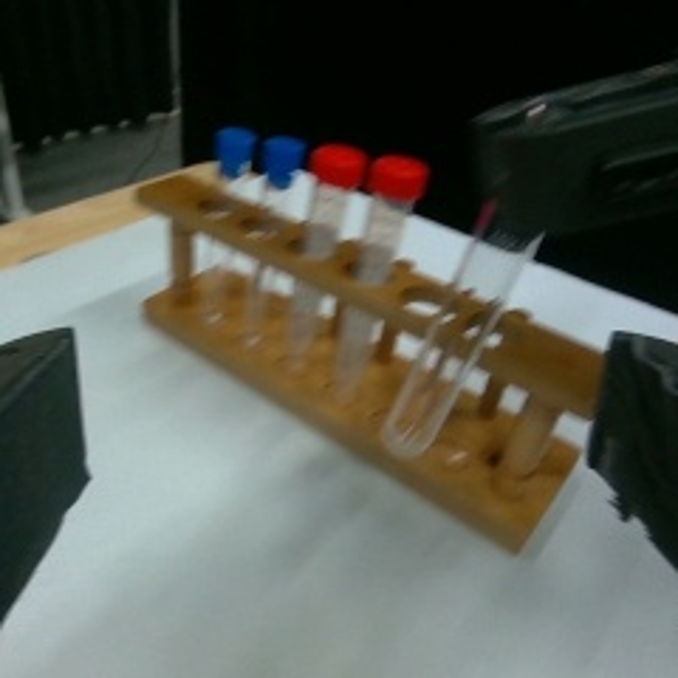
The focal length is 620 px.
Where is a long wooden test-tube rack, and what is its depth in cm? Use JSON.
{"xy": [492, 467], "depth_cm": 27.5}
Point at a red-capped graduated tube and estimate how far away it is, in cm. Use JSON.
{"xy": [396, 176], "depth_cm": 23.8}
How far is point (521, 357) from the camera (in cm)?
22.6
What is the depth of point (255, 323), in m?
0.336
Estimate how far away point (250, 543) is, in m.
0.252
